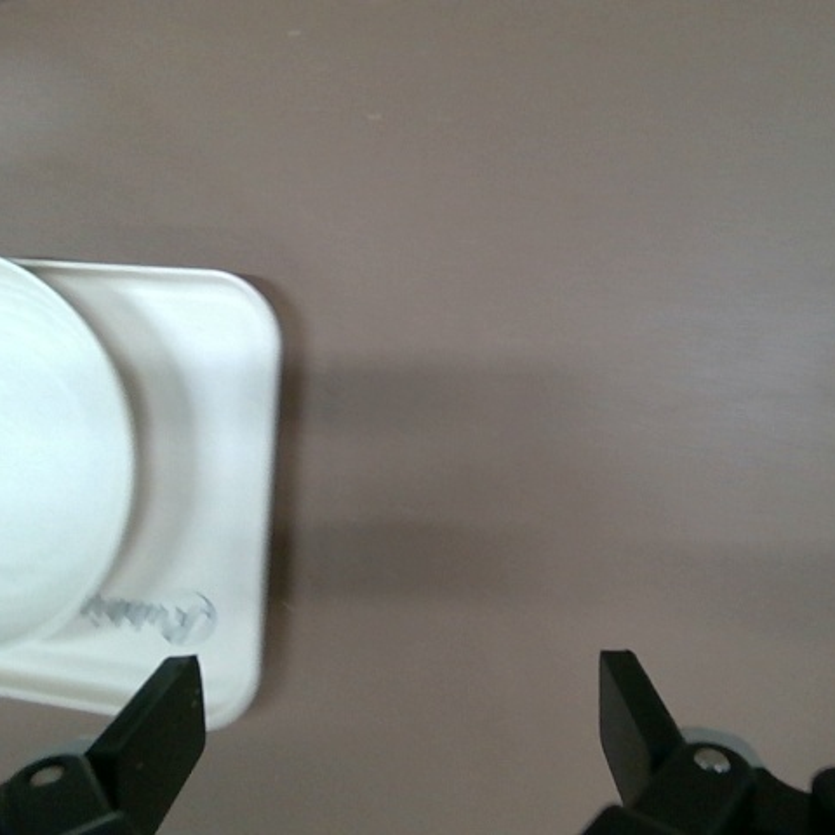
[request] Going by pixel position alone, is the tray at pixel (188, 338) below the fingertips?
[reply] no
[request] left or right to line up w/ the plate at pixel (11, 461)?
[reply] left
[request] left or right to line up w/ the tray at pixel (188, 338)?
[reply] left
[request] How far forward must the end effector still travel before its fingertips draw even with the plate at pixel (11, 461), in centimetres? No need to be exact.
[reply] 19 cm
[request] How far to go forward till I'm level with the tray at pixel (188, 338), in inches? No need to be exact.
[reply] 7 in
